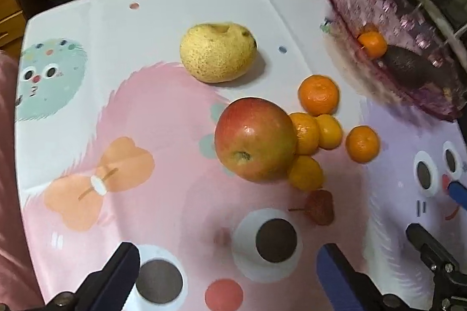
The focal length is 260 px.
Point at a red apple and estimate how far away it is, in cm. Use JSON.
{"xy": [256, 135], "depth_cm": 19.2}
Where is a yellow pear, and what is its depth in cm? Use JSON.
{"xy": [216, 53], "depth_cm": 20.9}
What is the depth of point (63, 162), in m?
0.216
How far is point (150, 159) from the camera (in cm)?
23.2
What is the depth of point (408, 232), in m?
0.164
